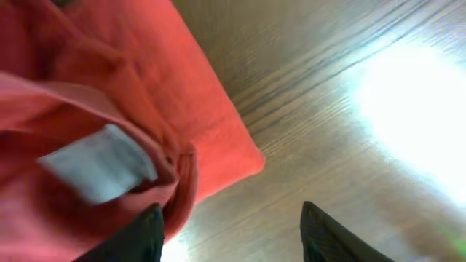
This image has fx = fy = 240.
Check the wrist cam and decide if the hand goes up or down to aim at the small white care label at (x=95, y=156). Reply in plain English. -> Shift up, then it points at the small white care label at (x=95, y=156).
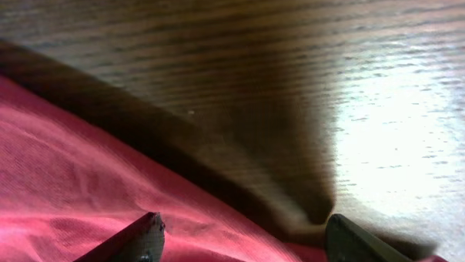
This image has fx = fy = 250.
Check the wrist cam and decide if the hand goes up or down to aim at the cloth at (x=81, y=184). Reply in plain English. -> Shift up, then it points at the cloth at (x=81, y=184).
